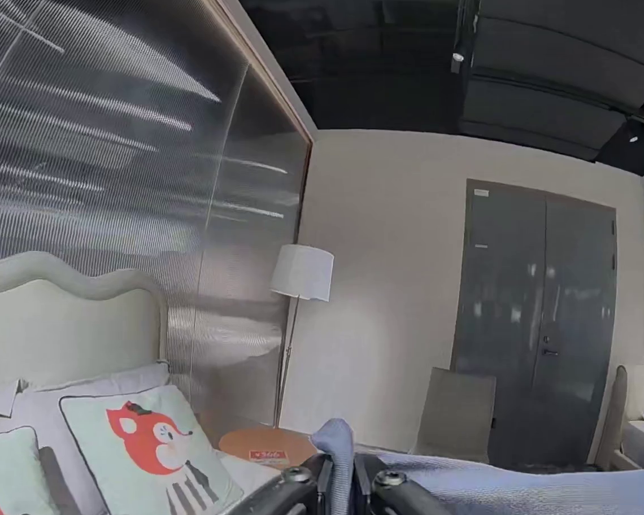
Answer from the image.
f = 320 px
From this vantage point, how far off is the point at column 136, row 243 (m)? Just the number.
1.13
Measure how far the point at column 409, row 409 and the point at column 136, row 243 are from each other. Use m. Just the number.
2.18
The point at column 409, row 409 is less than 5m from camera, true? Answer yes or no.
Yes
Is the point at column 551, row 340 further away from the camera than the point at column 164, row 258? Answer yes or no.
Yes
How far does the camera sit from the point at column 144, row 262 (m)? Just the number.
1.17
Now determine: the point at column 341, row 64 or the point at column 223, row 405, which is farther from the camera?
point at column 341, row 64
